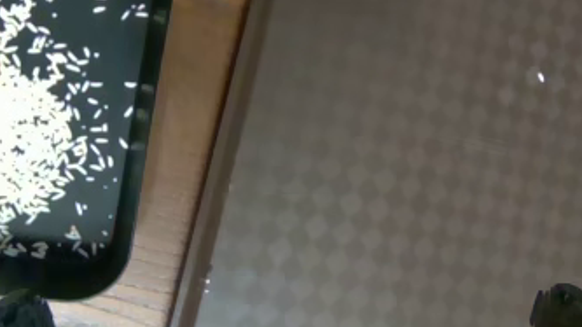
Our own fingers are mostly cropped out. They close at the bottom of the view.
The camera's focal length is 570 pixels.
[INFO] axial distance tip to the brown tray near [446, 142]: 242 millimetres.
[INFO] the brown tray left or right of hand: Right.
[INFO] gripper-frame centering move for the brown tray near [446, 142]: Right by 98 millimetres; down by 99 millimetres.
